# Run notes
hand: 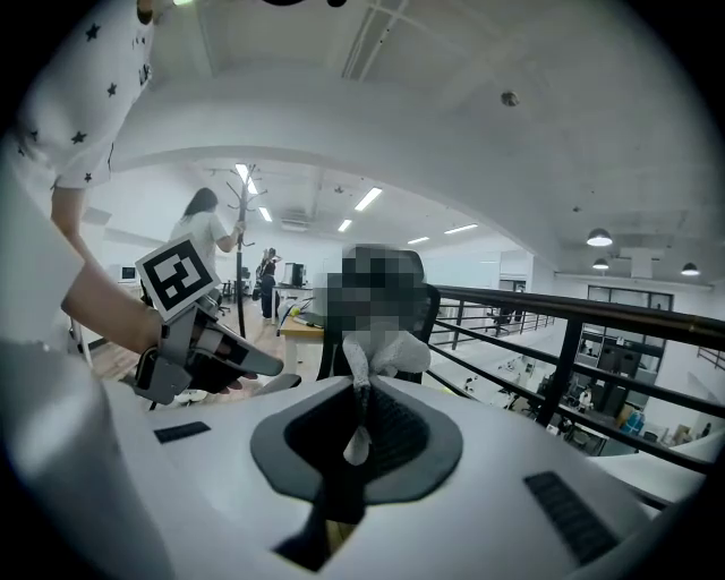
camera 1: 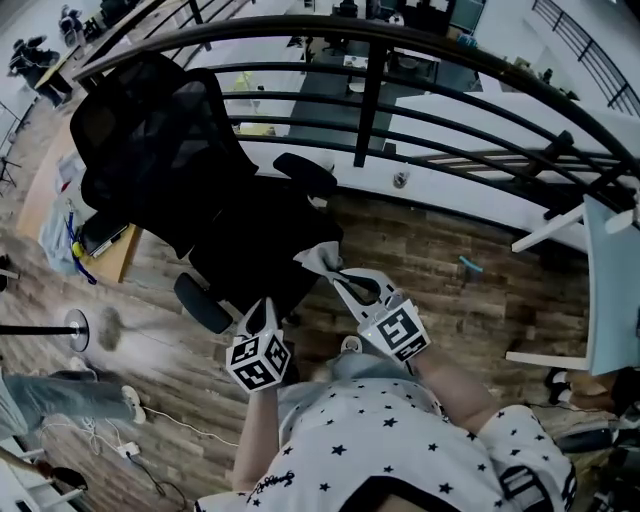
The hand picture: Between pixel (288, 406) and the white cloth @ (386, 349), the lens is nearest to pixel (288, 406).
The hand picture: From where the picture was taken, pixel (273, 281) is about 3.35 m away.
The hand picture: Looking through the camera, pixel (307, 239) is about 5.32 m away.
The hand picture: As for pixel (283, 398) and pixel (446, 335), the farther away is pixel (446, 335).
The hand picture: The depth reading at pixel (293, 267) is 3.18 m.
